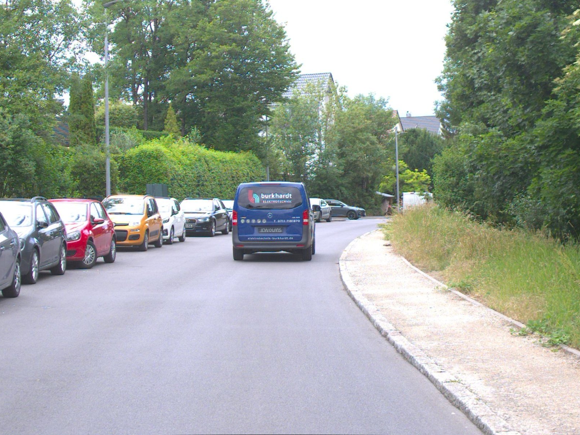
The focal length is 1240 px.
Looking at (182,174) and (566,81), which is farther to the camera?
(182,174)

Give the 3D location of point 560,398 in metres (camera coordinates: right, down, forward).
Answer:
(2.00, 1.33, 9.23)

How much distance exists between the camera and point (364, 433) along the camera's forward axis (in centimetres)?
815

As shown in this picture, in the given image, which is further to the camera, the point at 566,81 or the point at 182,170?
the point at 182,170

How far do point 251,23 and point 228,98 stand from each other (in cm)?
620

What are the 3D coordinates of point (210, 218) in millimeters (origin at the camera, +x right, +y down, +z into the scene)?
(-2938, 52, 45552)

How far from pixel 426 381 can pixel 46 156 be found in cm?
2983

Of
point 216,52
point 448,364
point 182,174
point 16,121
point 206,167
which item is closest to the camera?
point 448,364

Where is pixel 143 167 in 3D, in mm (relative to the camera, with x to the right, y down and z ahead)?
(-6442, -2193, 54332)

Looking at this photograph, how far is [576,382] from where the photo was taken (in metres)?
10.0

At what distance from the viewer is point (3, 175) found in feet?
113

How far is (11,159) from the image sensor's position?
113ft

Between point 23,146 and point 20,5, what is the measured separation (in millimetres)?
8400

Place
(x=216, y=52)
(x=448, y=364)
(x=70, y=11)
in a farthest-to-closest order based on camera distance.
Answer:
(x=216, y=52) → (x=70, y=11) → (x=448, y=364)

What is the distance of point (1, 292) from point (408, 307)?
538 centimetres

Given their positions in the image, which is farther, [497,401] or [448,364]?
[448,364]

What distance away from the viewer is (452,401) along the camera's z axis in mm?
9454

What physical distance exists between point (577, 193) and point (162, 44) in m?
58.3

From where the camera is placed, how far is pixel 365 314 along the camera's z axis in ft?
54.1

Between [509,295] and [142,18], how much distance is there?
198ft

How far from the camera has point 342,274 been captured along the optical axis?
81.0 ft

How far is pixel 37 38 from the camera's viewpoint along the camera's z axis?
1485 inches

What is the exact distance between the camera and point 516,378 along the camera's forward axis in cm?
1026
